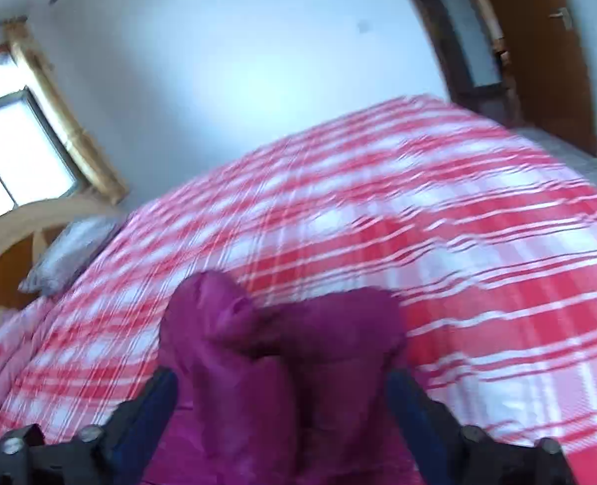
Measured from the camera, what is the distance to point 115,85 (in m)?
1.927

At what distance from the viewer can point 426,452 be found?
74 millimetres

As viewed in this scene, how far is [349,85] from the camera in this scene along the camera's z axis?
1969 millimetres

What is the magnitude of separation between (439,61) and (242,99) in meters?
1.501

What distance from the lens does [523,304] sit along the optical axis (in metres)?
0.232

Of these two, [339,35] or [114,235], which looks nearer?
[114,235]

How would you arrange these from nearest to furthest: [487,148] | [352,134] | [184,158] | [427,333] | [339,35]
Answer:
[427,333] < [487,148] < [352,134] < [339,35] < [184,158]

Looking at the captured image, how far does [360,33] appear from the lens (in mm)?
1752

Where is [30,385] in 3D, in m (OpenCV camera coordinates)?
(-0.695, 0.337, 0.487)

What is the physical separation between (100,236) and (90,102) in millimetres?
1522

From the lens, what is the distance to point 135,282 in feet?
2.224

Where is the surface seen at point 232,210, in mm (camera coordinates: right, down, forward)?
(-173, -89, 794)

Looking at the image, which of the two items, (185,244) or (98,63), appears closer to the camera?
(185,244)

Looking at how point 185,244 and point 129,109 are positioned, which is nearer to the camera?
point 185,244

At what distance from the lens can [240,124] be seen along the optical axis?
2158 millimetres

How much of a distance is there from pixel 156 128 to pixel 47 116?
3.021 ft

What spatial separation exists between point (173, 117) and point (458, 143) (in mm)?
2154

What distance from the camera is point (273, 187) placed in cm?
81.4

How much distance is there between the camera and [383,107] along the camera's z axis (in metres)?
1.192

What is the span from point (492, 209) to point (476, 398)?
0.285 meters

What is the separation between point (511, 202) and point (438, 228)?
0.131 meters

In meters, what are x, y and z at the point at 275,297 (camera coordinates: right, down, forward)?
(-0.031, 0.075, 0.407)

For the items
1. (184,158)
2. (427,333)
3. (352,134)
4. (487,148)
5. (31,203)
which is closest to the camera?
(427,333)
